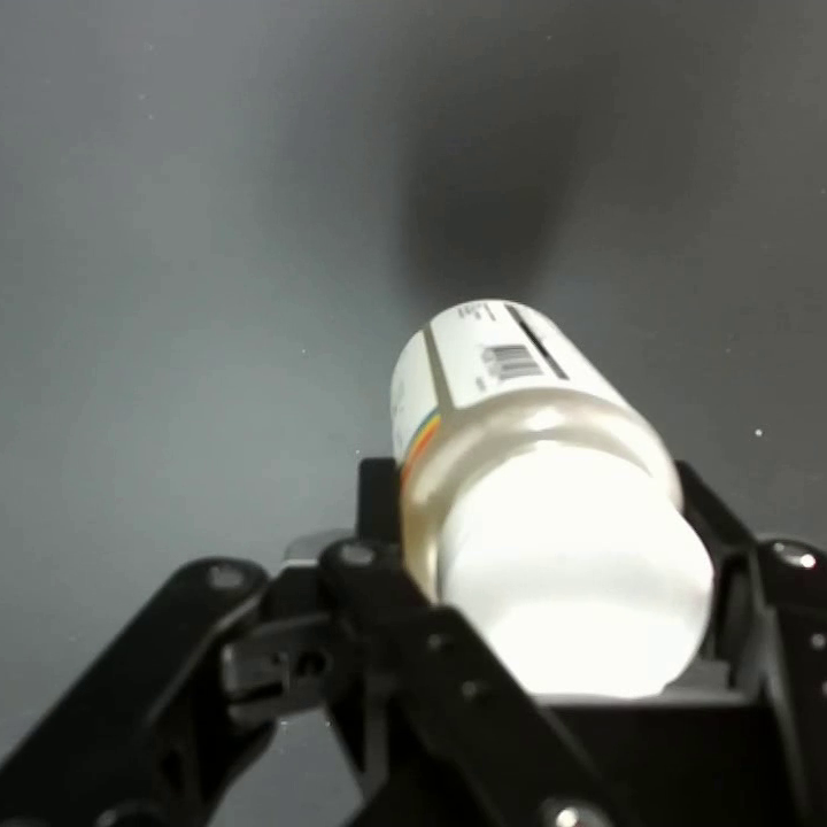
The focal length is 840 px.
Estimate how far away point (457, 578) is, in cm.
13.0
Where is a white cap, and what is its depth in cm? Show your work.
Pixel: (573, 558)
Opposite edges: (487, 473), (676, 676)
Apparent size = sqrt((676 - 487)^2 + (676 - 473)^2) = 277 px
True size: about 4.4 cm
Depth = focal length * true size / apparent size = 840 * 4.4 / 277 = 13.3 cm
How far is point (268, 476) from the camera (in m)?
0.310
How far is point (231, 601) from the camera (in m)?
0.112
